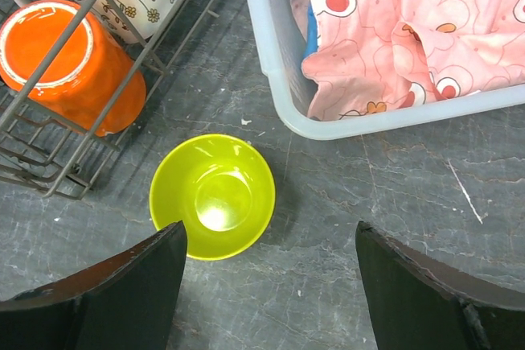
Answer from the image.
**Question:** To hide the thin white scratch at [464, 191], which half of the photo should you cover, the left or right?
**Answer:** Right

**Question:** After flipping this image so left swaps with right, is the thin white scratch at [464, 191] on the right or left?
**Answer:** Left

